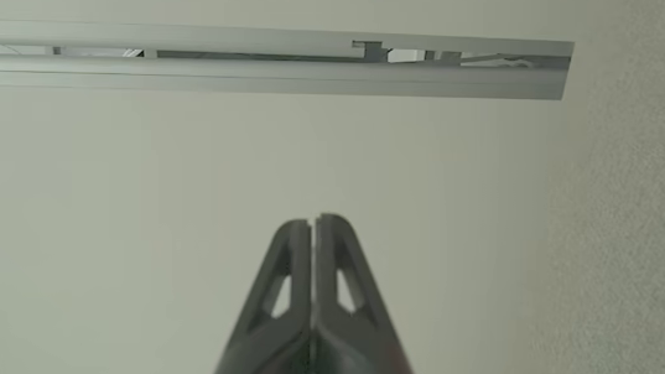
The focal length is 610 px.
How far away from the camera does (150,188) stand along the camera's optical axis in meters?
0.818

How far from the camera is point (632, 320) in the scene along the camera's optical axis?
307 mm

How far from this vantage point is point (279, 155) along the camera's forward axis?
2.582 ft

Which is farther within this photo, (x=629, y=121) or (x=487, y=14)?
(x=487, y=14)

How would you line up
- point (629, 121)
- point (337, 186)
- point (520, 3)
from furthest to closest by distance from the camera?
point (337, 186) > point (520, 3) > point (629, 121)

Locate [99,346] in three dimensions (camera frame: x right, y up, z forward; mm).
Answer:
(-372, -252, 951)

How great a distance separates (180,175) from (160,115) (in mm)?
86

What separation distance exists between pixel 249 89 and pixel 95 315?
44.7 cm

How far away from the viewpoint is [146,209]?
833mm

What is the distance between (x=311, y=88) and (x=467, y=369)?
1.634 ft

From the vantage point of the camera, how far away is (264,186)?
2.654 feet

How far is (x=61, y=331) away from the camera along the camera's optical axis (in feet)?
3.083

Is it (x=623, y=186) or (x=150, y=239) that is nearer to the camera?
(x=623, y=186)

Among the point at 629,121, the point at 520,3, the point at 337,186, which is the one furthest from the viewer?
the point at 337,186

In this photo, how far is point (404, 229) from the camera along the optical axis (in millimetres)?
828

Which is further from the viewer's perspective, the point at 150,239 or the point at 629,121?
the point at 150,239

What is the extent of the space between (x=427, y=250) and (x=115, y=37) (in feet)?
1.608

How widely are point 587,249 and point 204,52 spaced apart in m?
0.536

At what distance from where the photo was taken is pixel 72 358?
38.07 inches

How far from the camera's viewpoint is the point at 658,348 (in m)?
0.284

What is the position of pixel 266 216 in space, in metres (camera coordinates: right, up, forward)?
(-0.092, -0.039, 0.826)

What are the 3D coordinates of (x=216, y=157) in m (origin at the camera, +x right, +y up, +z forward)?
(-0.156, 0.039, 0.793)

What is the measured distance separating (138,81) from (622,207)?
59.7cm
